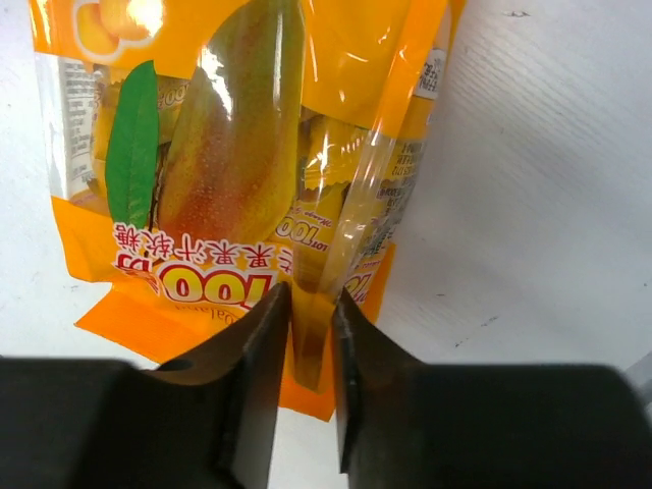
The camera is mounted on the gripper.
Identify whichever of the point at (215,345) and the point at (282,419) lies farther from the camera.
The point at (282,419)
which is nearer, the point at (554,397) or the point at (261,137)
The point at (554,397)
